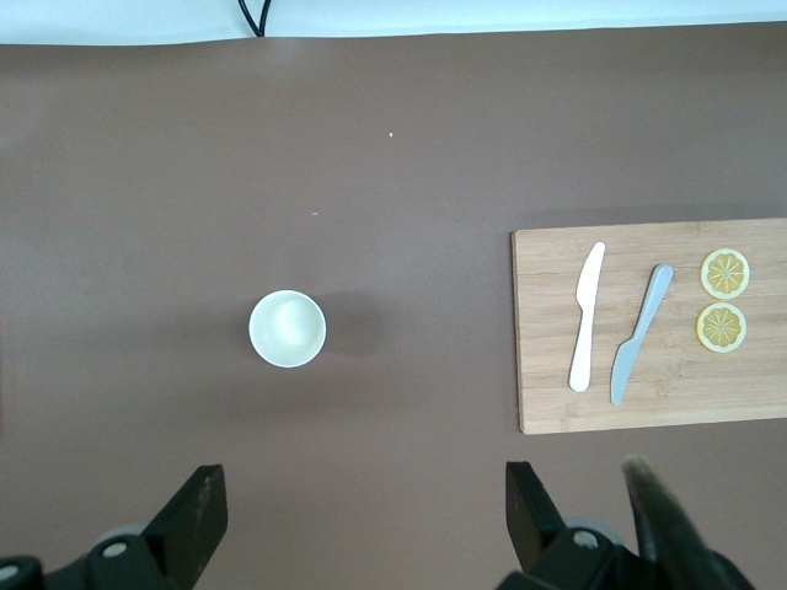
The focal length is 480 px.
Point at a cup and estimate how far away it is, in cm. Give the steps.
Pixel: (285, 322)
Edge pixels: (287, 290), (287, 366)
Size in pixels = 366 - 290 = 76 px
True size ≈ 8.0 cm
Depth = focal length · true size / size in pixels = 480 · 8.0 / 76 = 50.5 cm
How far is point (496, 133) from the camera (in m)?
0.554
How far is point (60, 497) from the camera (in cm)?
54.8
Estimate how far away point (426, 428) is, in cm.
55.9
